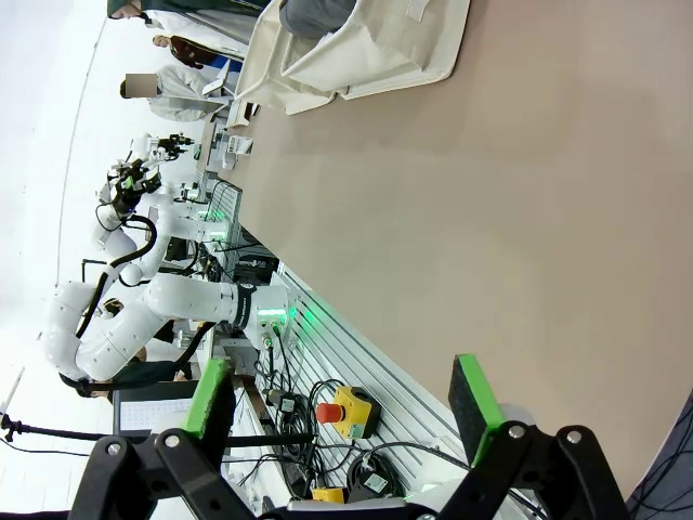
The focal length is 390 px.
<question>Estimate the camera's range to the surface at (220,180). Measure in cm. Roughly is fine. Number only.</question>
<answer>288</answer>
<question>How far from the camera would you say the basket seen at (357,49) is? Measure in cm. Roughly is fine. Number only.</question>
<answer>38</answer>
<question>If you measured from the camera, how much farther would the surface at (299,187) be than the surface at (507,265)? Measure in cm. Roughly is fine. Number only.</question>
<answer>44</answer>
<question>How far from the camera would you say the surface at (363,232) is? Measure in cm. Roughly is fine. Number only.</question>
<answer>52</answer>
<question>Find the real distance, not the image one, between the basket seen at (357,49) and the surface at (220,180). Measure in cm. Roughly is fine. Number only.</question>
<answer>273</answer>
